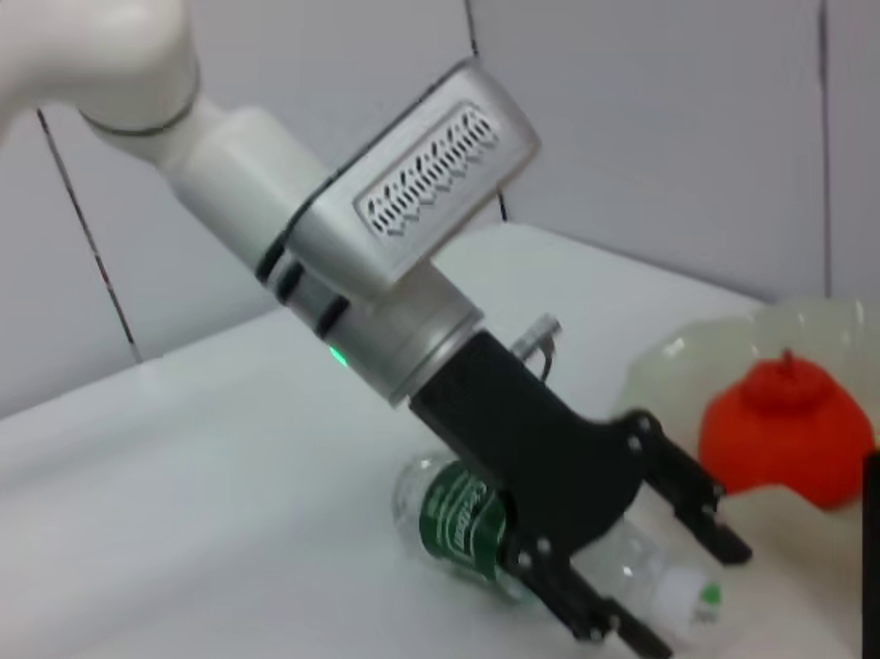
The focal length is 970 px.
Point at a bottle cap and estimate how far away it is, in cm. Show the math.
Location: (685, 600)
Opposite edges: (672, 634), (703, 571)
Apparent size = sqrt((703 - 672)**2 + (634 - 571)**2) = 70 px
Actual size ~ 3.1 cm
Depth = focal length * actual size / apparent size = 970 * 3.1 / 70 = 43.0 cm
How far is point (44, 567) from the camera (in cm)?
63.9
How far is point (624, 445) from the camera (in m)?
0.39
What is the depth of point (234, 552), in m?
0.60
